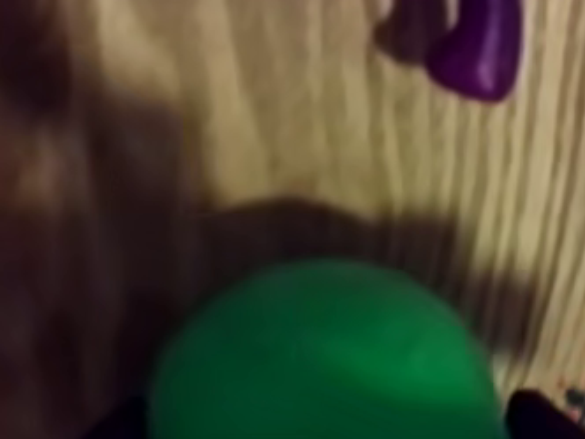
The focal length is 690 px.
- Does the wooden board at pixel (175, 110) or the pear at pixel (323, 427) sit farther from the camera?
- The wooden board.
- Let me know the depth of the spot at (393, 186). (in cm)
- About 14.7cm.
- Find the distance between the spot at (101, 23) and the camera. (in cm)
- About 12.7cm.
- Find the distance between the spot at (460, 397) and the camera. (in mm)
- About 104mm.
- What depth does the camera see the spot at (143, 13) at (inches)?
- About 5.0in.
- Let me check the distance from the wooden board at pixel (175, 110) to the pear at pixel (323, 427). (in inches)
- About 2.8in.
